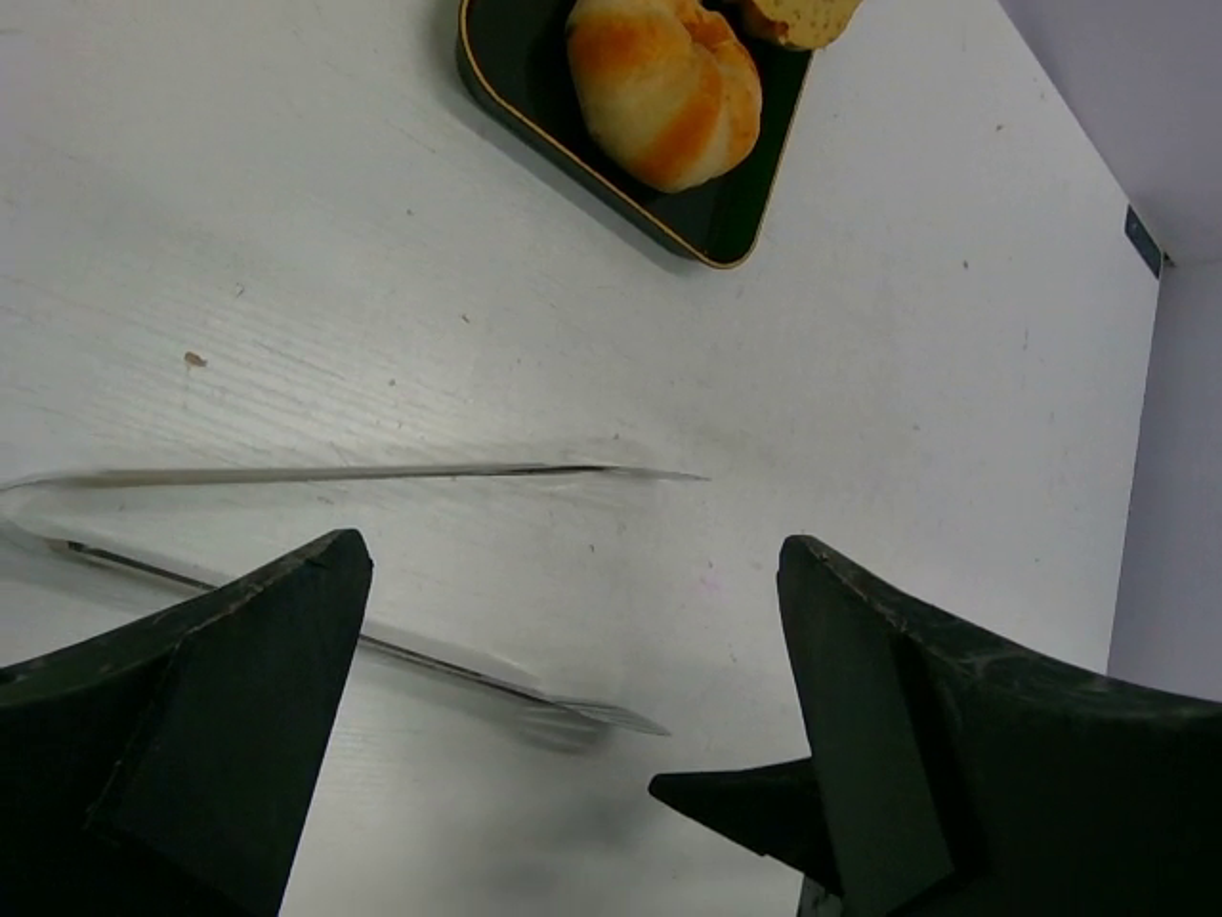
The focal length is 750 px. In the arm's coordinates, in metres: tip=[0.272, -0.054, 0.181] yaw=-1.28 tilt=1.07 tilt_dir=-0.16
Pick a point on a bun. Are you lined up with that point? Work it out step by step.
Bun: pixel (663, 71)
Going straight down, the gripper lands at: (307, 518)
Error right in the image ~ 0.128 m
Error up in the image ~ 0.188 m
Image right, in the arm's axes = (cos(yaw), sin(yaw)) = (cos(-1.28), sin(-1.28)) = (0.287, -0.958)
Image up, in the arm's axes = (-sin(yaw), cos(yaw)) = (0.958, 0.287)
Move = error right * image right + error up * image up = 0.128 * (0.287, -0.958) + 0.188 * (0.958, 0.287) = (0.217, -0.069) m
New position = tip + move = (0.272, -0.054) + (0.217, -0.069) = (0.489, -0.123) m
Distance to move = sqrt(0.217**2 + (-0.069)**2) = 0.228 m
Lined up (within 0.02 m)? 0.228 >= 0.02, so no
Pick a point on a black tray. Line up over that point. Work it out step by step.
Black tray: pixel (510, 39)
Going straight down, the gripper lands at: (307, 518)
Error right in the image ~ 0.079 m
Error up in the image ~ 0.206 m
Image right, in the arm's axes = (cos(yaw), sin(yaw)) = (cos(-1.28), sin(-1.28)) = (0.287, -0.958)
Image up, in the arm's axes = (-sin(yaw), cos(yaw)) = (0.958, 0.287)
Move = error right * image right + error up * image up = 0.079 * (0.287, -0.958) + 0.206 * (0.958, 0.287) = (0.220, -0.017) m
New position = tip + move = (0.272, -0.054) + (0.220, -0.017) = (0.492, -0.071) m
Distance to move = sqrt(0.220**2 + (-0.017)**2) = 0.221 m
Lined up to begin with (within 0.02 m)? 0.221 >= 0.02, so no
